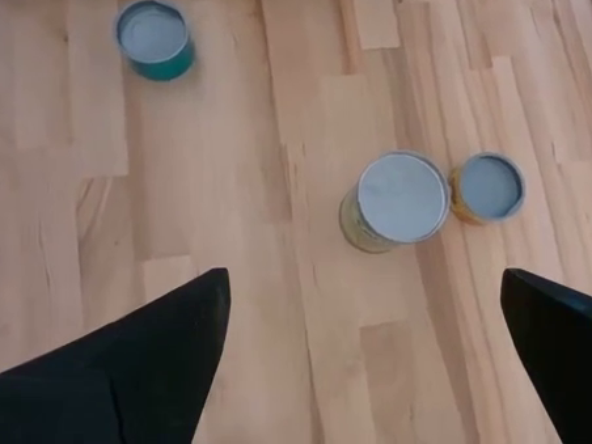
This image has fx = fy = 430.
Find the left/right offset of the teal can at 152,38 relative to the tips of the gripper. Use m. No need to be exact.
0.17 metres left
Find the left/right offset of the wide can at 398,202 relative to the tips of the gripper. Use m. No need to be exact.
0.04 metres right
Find the left/right offset of the smaller can at 489,189 relative to the tips of the gripper. Use m. No need to be exact.
0.14 metres right
up or down in the cam view to aim at the teal can at 152,38
up
